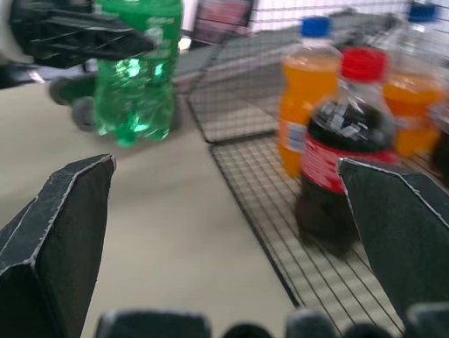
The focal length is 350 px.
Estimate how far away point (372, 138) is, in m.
0.229
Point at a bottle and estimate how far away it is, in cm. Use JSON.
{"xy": [310, 64], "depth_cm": 30.9}
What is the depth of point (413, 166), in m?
0.360
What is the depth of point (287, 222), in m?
0.305
